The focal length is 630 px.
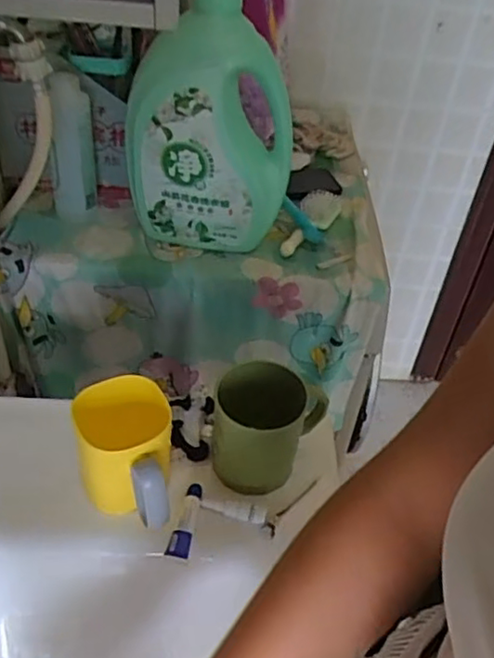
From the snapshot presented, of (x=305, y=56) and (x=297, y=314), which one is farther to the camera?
(x=305, y=56)

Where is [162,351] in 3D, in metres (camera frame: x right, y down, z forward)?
(-0.131, 0.034, 0.983)

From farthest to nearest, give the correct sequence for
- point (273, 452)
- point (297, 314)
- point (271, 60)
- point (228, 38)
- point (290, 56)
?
point (290, 56) → point (297, 314) → point (271, 60) → point (228, 38) → point (273, 452)

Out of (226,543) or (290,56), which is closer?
(226,543)

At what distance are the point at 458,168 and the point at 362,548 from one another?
1.244m

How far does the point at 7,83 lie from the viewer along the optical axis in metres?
0.890

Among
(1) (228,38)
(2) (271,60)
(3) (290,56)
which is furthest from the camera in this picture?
(3) (290,56)

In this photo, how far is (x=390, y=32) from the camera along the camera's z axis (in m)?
1.196

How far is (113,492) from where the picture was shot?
0.564 meters

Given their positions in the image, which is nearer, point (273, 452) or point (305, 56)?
point (273, 452)

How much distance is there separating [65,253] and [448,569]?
76.4 cm

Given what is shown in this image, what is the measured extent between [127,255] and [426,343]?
115.8cm

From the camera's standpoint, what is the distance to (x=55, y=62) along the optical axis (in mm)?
865

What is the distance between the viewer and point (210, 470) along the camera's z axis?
2.054 ft

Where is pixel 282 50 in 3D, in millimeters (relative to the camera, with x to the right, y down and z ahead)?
(64, -502, 1118)

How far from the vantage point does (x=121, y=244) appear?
93.9 centimetres

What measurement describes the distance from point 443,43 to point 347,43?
18.9 centimetres

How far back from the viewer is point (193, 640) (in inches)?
22.60

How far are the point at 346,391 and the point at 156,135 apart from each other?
0.505 metres

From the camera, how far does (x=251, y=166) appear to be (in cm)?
85.0

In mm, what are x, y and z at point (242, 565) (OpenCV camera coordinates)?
(-3, 212, 573)

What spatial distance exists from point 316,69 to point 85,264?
0.637 metres

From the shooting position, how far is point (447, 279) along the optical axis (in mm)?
1666
